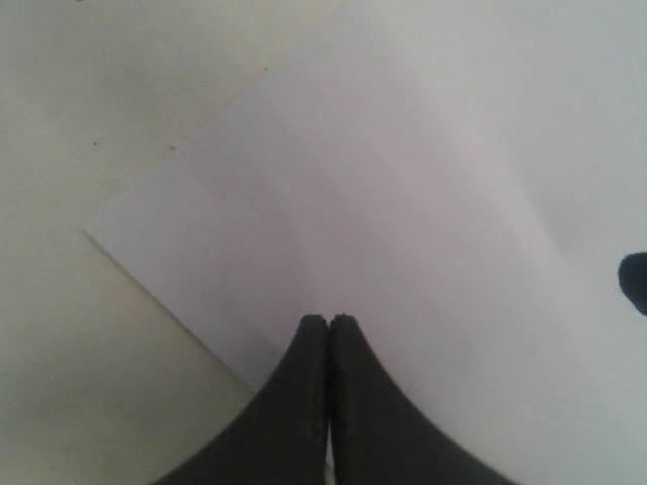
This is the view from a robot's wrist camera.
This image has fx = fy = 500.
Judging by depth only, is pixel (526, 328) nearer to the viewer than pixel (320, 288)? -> no
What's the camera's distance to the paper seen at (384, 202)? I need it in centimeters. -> roughly 14.6 centimetres
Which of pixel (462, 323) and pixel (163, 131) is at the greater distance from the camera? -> pixel (462, 323)
